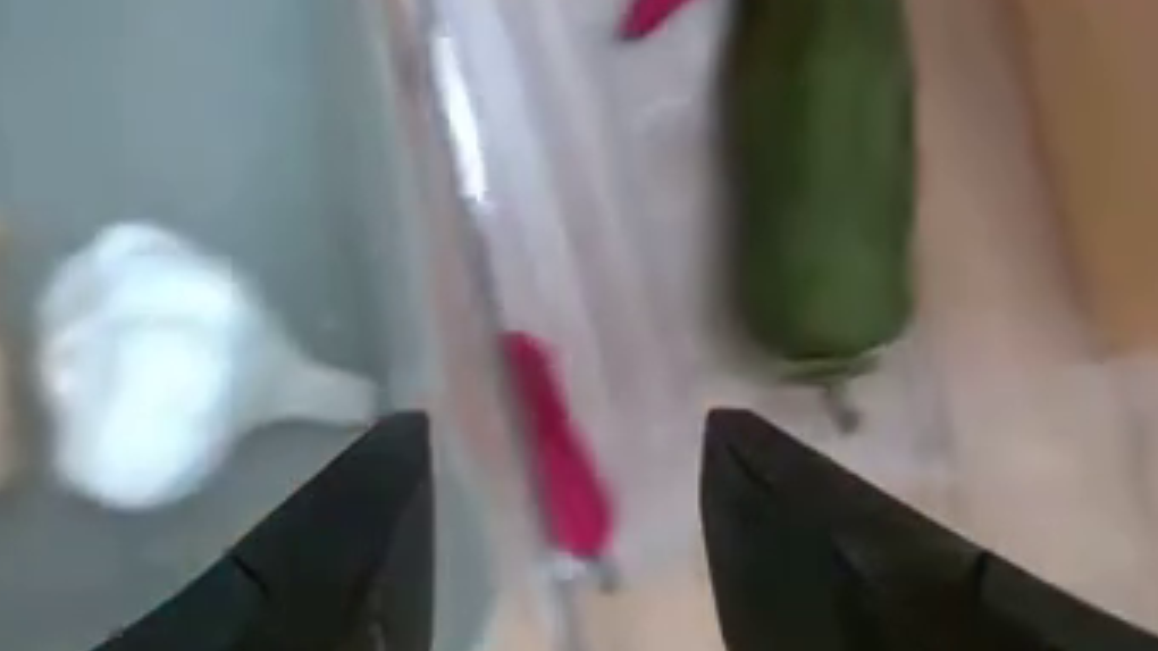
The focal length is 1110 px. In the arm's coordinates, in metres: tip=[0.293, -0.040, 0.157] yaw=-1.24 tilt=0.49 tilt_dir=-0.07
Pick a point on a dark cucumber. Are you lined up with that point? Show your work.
Dark cucumber: pixel (822, 114)
Spot straight below the gripper: (374, 408)
Offset right in the image ≈ 0.099 m
Offset up in the image ≈ 0.067 m
Image right, in the arm's axes = (cos(yaw), sin(yaw)) = (cos(-1.24), sin(-1.24)) = (0.325, -0.946)
Image up, in the arm's axes = (-sin(yaw), cos(yaw)) = (0.946, 0.325)
Move = offset right · image right + offset up · image up = 0.099 · (0.325, -0.946) + 0.067 · (0.946, 0.325) = (0.096, -0.072) m
Goal = tip + move = (0.293, -0.040) + (0.096, -0.072) = (0.389, -0.112) m
Distance to move = √(0.096² + (-0.072)²) = 0.120 m
Lined up (within 0.02 m)? 0.120 ≥ 0.02, so no
